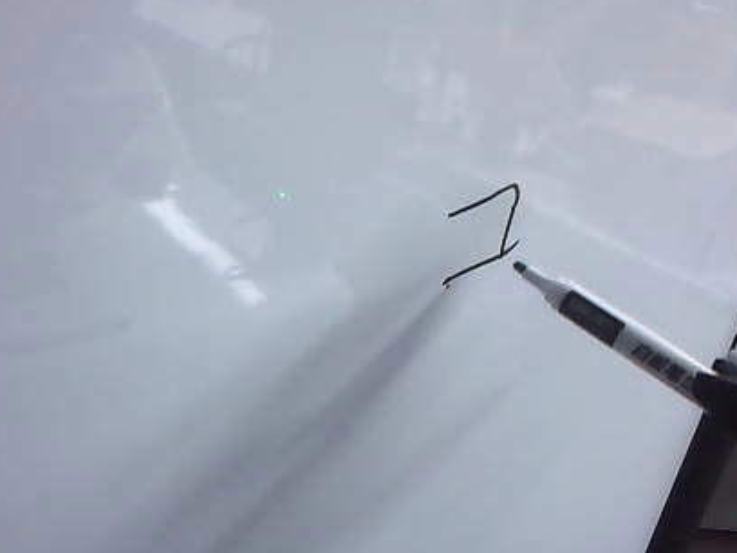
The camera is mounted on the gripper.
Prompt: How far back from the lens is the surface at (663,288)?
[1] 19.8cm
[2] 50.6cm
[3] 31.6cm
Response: [2]

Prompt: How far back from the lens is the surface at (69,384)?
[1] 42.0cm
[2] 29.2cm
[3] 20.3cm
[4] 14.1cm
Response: [2]

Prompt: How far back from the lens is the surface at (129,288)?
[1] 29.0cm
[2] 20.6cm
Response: [1]

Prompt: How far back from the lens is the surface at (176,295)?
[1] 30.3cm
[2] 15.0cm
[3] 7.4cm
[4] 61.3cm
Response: [1]

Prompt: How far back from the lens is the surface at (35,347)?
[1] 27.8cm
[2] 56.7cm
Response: [1]

